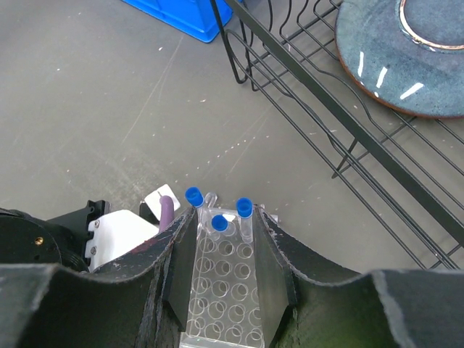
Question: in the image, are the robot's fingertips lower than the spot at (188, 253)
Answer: no

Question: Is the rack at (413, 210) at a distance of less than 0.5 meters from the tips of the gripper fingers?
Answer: yes

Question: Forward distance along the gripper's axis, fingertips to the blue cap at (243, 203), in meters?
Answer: 0.051 meters

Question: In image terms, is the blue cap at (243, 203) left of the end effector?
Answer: no

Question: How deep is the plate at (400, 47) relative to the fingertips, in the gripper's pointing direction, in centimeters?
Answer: 20.5 centimeters

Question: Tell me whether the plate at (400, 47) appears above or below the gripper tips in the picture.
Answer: above

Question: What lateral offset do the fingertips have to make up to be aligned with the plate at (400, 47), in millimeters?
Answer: 177 millimeters to the right

